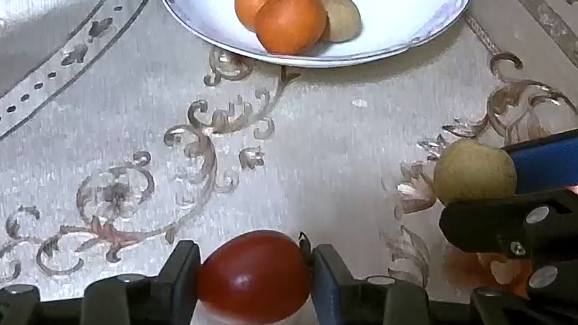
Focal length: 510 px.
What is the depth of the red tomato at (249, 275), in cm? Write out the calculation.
Physical size ≈ 2.6 cm
Endpoints: (233, 239), (271, 322)
Size in pixels = √((271 - 233)² + (322 - 239)²) = 91 px
Depth = focal length × physical size / size in pixels = 510 × 2.6 / 91 = 14.6 cm
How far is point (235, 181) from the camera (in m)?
0.227
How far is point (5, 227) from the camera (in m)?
0.219
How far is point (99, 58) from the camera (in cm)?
28.1
